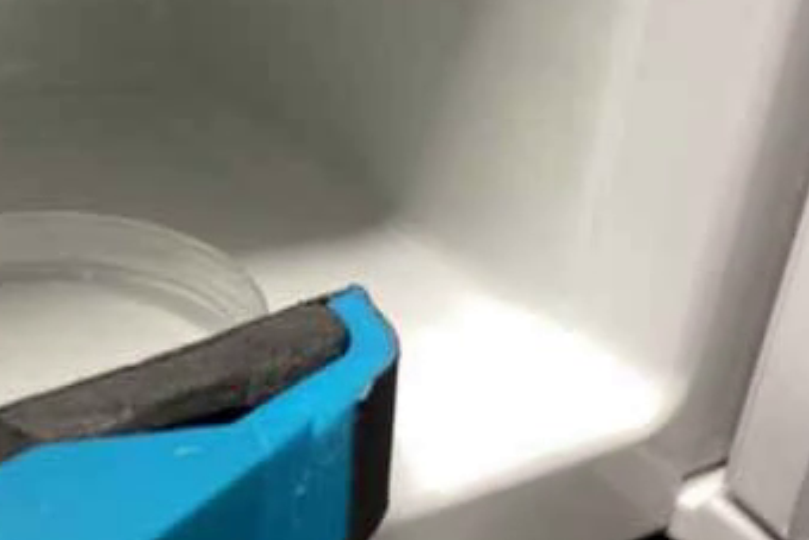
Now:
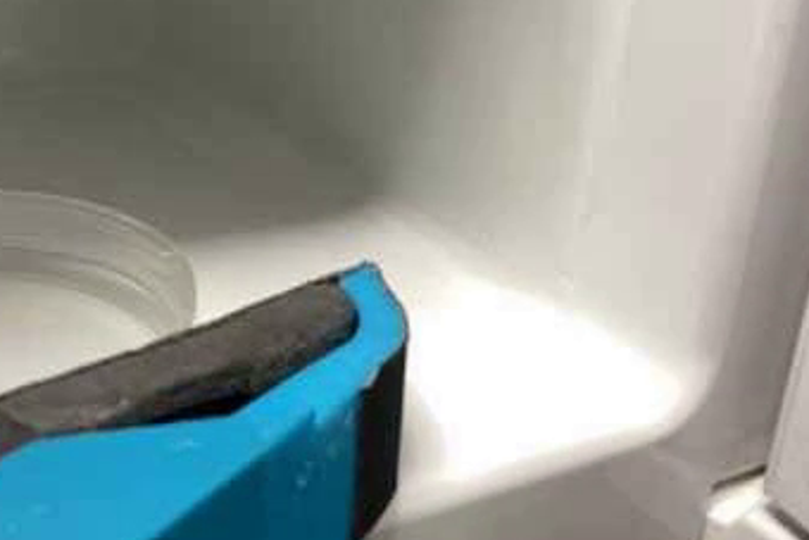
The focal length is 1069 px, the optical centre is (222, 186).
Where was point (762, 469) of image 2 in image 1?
[724, 462]
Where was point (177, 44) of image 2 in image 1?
[195, 60]
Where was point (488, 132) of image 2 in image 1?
[499, 170]
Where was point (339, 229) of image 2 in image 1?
[360, 246]
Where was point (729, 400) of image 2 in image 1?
[699, 408]
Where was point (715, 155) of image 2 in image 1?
[697, 209]
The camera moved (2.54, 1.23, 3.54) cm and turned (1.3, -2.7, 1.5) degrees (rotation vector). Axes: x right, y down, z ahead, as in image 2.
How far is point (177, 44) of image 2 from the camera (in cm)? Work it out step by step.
Match in image 1: (195, 60)
Lens distortion: small
With the camera's turn undone = (195, 60) rotated by (-1.3, 2.7, -1.5) degrees = (242, 85)
Disparity in x = 242 - 177 = 65 px
Pixels from centre = 242 - 222 = 20 px
Depth = (focal length · move right - pixels from centre · move ahead) / disparity = (1069 · 2.54 - 20 · 3.54) / 65 = (2715.26 - 70.8) / 65 = 2644.46 / 65 = 40.7 cm
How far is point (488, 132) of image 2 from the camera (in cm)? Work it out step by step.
Match in image 1: (499, 170)
Lens distortion: small
With the camera's turn undone = (499, 170) rotated by (-1.3, 2.7, -1.5) degrees = (553, 186)
Disparity in x = 553 - 488 = 65 px
Pixels from centre = 553 - 222 = 331 px
Depth = (focal length · move right - pixels from centre · move ahead) / disparity = (1069 · 2.54 - 331 · 3.54) / 65 = (2715.26 - 1171.74) / 65 = 1543.52 / 65 = 23.7 cm
